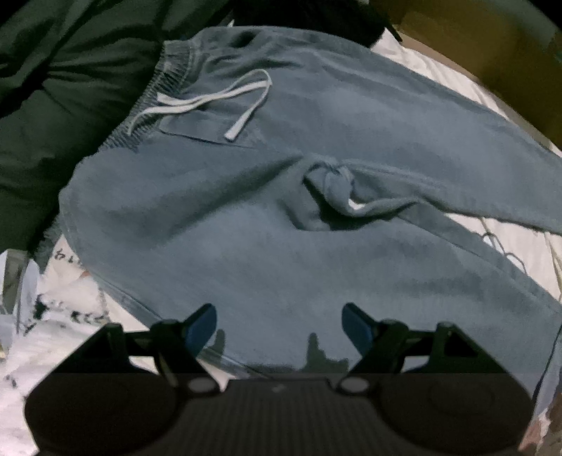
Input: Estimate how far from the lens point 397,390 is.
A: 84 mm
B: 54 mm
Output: B
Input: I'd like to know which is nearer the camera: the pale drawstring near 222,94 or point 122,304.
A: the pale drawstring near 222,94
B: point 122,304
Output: B
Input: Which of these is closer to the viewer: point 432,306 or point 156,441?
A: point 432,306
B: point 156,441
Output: B
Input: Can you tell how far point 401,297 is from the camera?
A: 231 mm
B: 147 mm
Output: A
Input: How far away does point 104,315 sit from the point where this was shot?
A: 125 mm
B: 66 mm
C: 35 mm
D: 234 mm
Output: D
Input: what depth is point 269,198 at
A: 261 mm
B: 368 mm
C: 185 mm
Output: A
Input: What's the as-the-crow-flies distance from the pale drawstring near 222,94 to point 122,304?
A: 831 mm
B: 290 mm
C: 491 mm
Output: B
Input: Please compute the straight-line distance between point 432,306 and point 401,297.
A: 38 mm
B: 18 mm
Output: A
